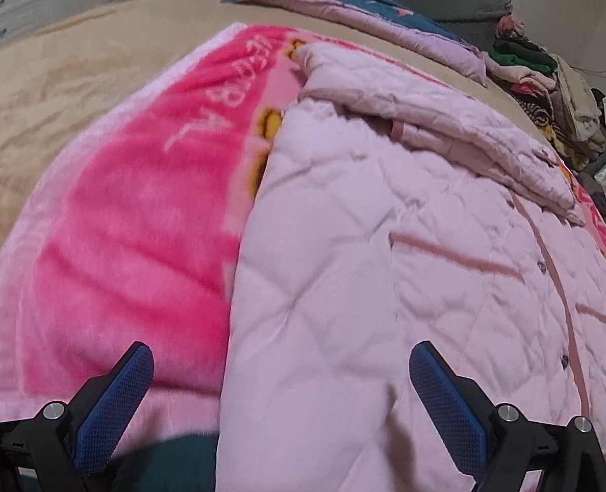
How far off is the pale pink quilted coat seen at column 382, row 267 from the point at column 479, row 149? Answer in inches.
Somewhere around 10.1 inches.
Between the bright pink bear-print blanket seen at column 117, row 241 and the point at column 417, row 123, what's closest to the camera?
The bright pink bear-print blanket seen at column 117, row 241, it seems.
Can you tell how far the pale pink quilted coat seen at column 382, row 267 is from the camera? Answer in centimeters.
That's 17.2 centimeters.
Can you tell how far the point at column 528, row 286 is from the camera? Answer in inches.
Looks like 8.6 inches.
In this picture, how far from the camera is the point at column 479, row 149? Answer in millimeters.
Roughly 319 millimeters.
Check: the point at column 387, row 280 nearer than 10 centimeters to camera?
Nope.
